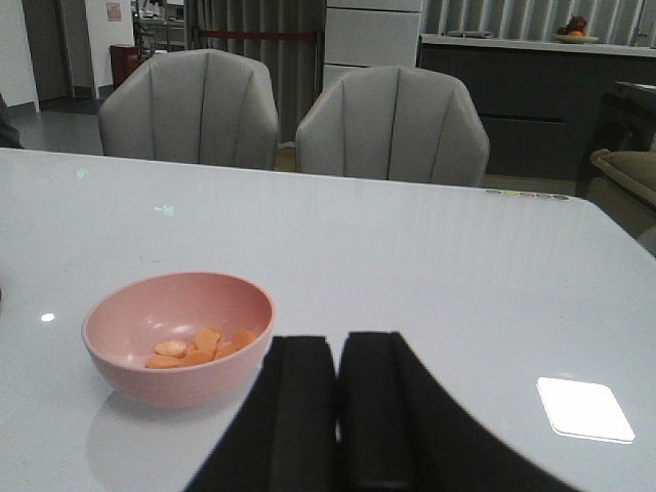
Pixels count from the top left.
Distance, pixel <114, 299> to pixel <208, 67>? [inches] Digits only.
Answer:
45
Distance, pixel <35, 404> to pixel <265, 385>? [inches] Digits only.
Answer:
14
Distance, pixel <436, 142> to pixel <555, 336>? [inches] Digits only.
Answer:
35
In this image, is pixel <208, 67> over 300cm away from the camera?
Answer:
no
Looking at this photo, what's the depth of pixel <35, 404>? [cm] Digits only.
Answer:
36
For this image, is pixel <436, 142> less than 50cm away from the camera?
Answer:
no
